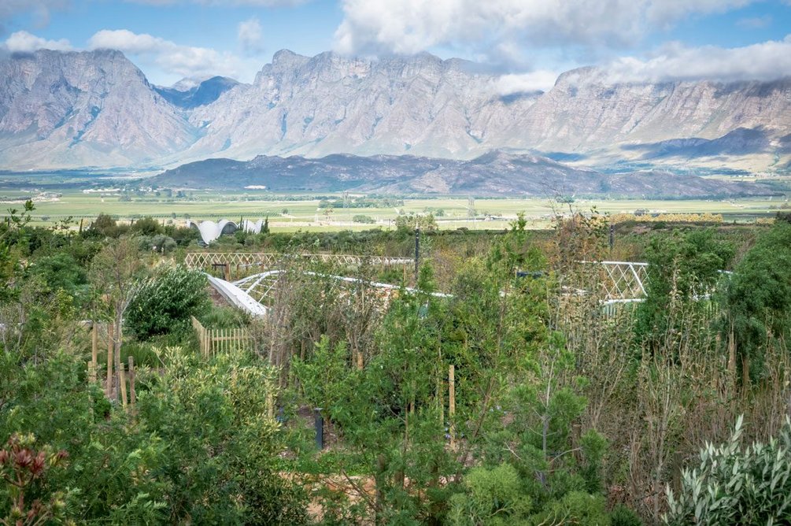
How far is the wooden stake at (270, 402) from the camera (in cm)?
662.9
